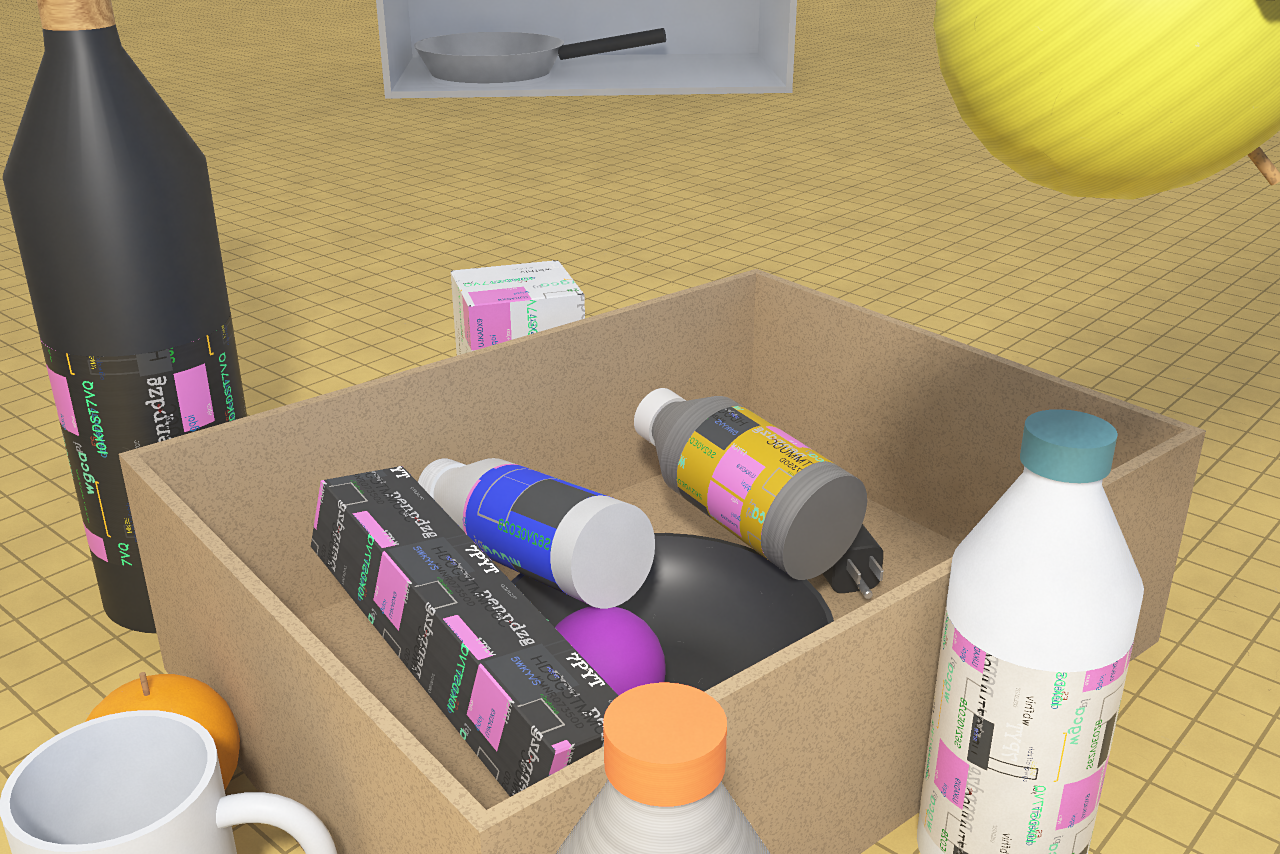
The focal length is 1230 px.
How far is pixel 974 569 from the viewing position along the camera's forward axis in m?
0.433

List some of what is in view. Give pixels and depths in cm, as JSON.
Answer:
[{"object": "box", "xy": [461, 627], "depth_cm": 48.4}]

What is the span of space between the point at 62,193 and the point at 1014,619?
428 mm

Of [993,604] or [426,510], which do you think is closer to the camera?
[993,604]

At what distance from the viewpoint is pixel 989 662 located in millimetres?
432

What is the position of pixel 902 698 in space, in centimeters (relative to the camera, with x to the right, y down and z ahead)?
(10.2, 10.5, 47.6)

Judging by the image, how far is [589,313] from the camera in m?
1.045

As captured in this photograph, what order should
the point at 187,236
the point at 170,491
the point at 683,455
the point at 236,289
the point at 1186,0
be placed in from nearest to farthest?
the point at 1186,0 → the point at 170,491 → the point at 187,236 → the point at 683,455 → the point at 236,289

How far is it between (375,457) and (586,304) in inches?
17.86

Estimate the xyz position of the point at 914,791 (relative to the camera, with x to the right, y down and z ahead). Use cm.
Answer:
(11.4, 15.1, 51.0)

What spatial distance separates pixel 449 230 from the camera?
4.127ft

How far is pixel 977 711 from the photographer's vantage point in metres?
0.443

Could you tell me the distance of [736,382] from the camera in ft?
2.618

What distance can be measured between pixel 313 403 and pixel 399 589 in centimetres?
13.9

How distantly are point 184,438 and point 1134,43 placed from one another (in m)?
0.476

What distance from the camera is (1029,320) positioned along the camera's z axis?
3.375 feet

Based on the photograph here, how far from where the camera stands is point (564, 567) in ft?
1.747

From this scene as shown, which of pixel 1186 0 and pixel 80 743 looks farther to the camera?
pixel 80 743
